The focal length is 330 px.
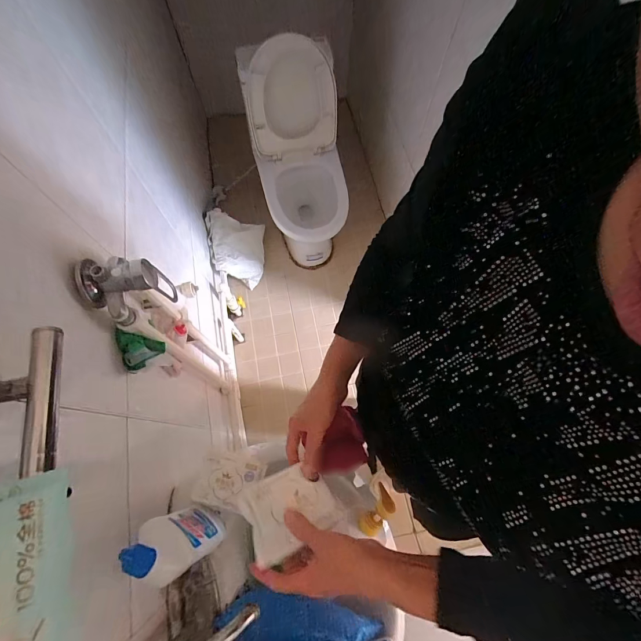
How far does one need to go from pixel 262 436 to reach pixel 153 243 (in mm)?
879

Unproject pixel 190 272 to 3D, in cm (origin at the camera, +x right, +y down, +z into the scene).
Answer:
(-48.9, -18.2, 123.3)

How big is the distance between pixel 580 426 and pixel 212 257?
1.434 metres

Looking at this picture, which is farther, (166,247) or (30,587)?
(166,247)

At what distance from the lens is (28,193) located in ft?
1.456

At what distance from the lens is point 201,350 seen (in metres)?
1.101

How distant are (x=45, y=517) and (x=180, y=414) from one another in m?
0.757

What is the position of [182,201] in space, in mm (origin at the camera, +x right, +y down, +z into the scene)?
(-532, -457, 1262)

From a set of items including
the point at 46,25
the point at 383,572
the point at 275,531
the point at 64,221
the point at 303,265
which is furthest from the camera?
the point at 303,265

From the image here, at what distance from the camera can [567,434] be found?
200mm

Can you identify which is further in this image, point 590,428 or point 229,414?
point 229,414

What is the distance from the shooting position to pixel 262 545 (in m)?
0.398

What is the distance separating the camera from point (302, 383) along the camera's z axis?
57.85 inches

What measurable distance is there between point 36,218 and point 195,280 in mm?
826

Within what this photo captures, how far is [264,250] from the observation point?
166.4cm

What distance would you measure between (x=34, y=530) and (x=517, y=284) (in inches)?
12.45

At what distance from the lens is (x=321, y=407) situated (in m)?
0.471

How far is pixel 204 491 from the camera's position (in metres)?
0.593

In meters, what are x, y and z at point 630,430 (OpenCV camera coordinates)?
(0.165, 0.059, 0.174)

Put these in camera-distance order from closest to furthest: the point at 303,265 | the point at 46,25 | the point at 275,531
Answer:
the point at 275,531
the point at 46,25
the point at 303,265

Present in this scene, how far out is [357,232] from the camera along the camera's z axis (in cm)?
173.1

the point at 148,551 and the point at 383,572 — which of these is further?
the point at 148,551

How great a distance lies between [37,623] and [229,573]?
519 mm
